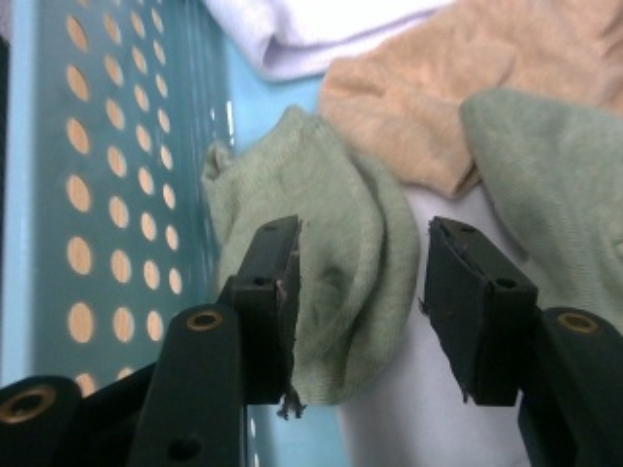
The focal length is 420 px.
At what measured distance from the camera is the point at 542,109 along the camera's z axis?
119 millimetres

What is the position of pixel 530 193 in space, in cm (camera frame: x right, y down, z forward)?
(5.8, -1.1, 11.1)

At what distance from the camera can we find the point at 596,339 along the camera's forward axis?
6.2 centimetres

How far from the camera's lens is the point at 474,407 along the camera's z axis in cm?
12.1

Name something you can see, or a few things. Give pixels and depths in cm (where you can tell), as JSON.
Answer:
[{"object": "green sock", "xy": [339, 283], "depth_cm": 9.6}, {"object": "tan sock", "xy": [513, 78]}]

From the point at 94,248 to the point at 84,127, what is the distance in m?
0.031

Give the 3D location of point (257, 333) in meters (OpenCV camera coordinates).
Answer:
(-0.009, 0.017, 0.071)

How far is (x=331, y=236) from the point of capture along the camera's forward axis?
9.9 centimetres

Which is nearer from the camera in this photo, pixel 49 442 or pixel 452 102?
pixel 49 442

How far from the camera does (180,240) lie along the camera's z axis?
147mm

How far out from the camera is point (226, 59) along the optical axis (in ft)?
0.592

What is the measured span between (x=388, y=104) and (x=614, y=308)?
97mm

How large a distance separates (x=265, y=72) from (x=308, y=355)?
11.7 centimetres

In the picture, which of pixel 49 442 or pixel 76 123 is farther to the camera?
pixel 76 123

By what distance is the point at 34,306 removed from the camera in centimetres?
8.1

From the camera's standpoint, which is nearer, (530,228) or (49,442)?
(49,442)

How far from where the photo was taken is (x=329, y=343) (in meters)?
0.097

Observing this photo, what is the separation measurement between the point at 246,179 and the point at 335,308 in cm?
5.3
